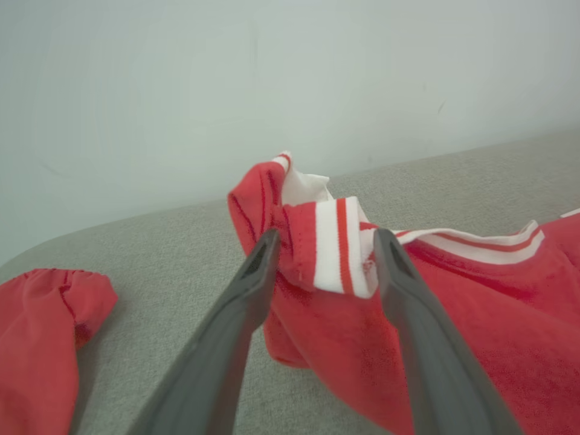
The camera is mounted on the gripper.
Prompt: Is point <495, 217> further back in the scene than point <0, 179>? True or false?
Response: false

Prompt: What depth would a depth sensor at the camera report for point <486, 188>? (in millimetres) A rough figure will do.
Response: About 284 mm.

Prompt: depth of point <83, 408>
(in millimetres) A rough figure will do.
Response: Somewhere near 174 mm.

